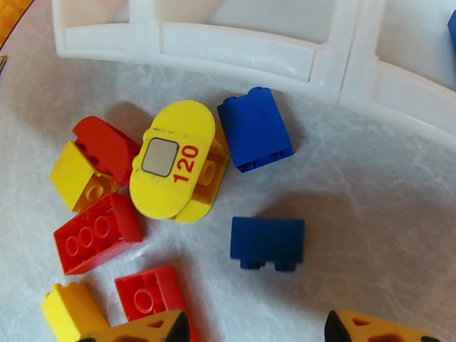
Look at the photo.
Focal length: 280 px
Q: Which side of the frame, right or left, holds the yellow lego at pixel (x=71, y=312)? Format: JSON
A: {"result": "left"}
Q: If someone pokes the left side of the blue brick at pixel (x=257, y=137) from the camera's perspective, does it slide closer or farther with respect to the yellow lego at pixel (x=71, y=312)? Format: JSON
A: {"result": "farther"}
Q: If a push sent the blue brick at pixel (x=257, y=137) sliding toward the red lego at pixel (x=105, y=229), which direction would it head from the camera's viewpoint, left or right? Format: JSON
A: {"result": "left"}
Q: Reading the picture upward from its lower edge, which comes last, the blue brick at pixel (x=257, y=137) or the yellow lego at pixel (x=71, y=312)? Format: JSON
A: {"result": "the blue brick"}
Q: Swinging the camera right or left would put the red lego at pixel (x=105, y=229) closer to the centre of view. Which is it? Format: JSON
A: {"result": "left"}
